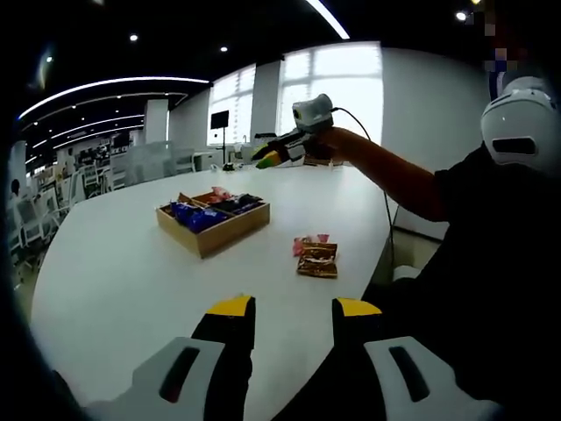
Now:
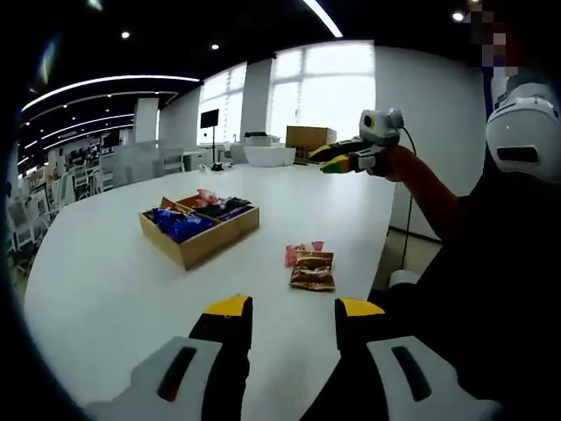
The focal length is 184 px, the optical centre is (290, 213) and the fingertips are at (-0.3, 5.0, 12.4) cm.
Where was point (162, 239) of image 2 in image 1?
[179, 231]
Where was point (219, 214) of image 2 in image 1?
[233, 209]
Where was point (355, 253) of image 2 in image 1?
[357, 246]
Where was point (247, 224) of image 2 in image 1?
[259, 218]
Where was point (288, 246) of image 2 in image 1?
[296, 238]
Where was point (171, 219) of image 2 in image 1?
[189, 212]
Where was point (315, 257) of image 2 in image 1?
[320, 248]
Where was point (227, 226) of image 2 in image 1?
[240, 219]
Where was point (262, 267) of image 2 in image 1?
[272, 256]
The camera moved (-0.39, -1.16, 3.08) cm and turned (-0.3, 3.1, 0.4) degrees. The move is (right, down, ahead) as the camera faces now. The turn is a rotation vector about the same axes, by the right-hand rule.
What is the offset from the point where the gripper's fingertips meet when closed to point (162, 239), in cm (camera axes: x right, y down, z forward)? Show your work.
Match in image 1: (179, 231)
Lens distortion: too large to triangulate
Estimated depth ≈ 25.8 cm
Right of the camera ≈ -22.0 cm
Down from the camera ≈ 4.6 cm
Offset = (right, down, depth) - fingertips = (-22.0, 4.6, 25.8) - (-0.3, 5.0, 12.4) = (-21.7, -0.4, 13.4) cm
Would the fingertips close on that exact spot? no
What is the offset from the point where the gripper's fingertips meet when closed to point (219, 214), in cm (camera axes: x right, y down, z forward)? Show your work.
Match in image 1: (233, 209)
Lens distortion: small
Without the rotation = (233, 209) rotated by (0.3, -3.1, -0.4) degrees = (222, 208)
Shift in y = 208 - 214 = -6 px, too small to triangulate
Estimated depth ≈ 33.1 cm
Right of the camera ≈ -13.5 cm
Down from the camera ≈ 0.3 cm
Offset = (right, down, depth) - fingertips = (-13.5, 0.3, 33.1) - (-0.3, 5.0, 12.4) = (-13.2, -4.7, 20.7) cm
Would the fingertips close on that exact spot? no
